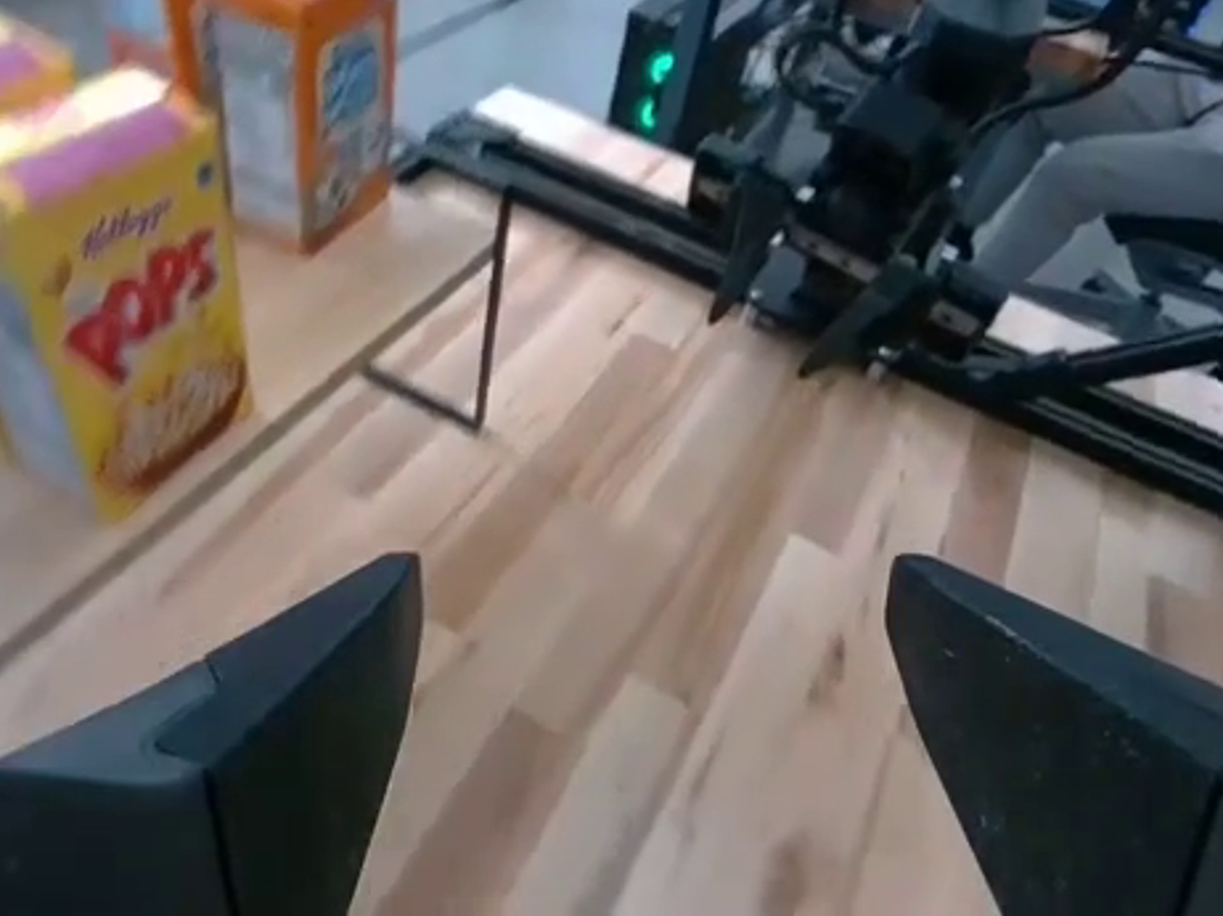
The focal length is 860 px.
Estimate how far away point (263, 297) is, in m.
0.39
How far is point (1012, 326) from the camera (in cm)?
74.4
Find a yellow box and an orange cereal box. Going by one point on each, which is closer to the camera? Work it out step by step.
Yellow box: at (72, 210), depth ≈ 22.5 cm
Orange cereal box: at (154, 30), depth ≈ 35.7 cm
Comparison: 22.5 < 35.7
Answer: yellow box
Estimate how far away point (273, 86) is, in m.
0.35
